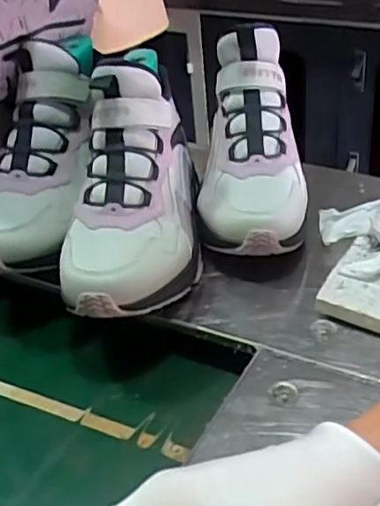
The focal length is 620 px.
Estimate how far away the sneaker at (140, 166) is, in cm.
50.0
